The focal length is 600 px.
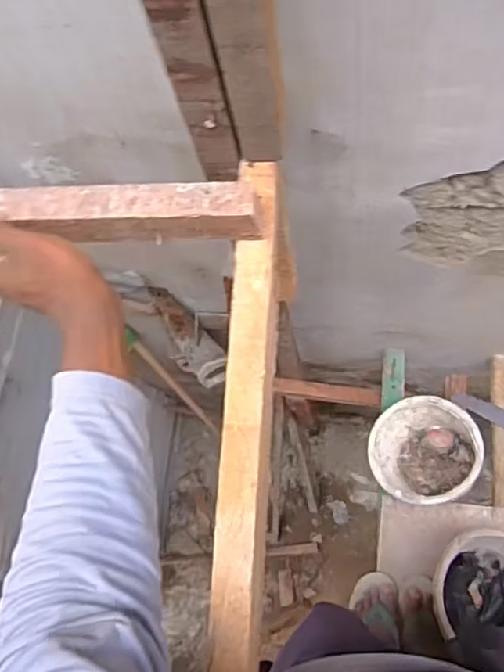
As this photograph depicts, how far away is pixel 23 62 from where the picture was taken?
2.217 feet

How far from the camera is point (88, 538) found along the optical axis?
16.50 inches

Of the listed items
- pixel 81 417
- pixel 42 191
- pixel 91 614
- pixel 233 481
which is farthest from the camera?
pixel 42 191

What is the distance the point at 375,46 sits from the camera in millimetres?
567

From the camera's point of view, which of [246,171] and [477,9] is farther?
[246,171]

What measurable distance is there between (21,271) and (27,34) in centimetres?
29.8

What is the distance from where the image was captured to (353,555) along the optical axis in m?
2.465

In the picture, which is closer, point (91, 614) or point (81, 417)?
point (91, 614)

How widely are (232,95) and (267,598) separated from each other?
2.334 m

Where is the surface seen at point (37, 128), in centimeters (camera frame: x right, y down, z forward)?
(-26.7, -26.7, 78.4)

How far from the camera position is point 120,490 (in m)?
0.444

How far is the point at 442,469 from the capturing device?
4.460 ft

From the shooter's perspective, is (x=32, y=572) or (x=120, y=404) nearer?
(x=32, y=572)

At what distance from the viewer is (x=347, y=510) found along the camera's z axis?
2481 mm

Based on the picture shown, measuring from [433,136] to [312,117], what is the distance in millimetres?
150

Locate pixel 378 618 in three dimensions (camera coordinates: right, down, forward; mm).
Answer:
(286, 615, 1320)

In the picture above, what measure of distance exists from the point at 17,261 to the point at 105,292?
0.071m

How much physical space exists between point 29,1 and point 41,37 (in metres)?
0.042

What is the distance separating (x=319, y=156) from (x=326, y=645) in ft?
2.060

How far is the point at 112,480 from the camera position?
44.4cm

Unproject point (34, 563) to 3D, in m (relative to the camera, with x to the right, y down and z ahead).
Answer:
(-0.138, 0.146, 0.416)

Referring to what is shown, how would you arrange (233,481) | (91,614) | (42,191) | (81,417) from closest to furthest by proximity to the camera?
(91,614) < (81,417) < (233,481) < (42,191)

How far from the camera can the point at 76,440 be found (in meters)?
0.461
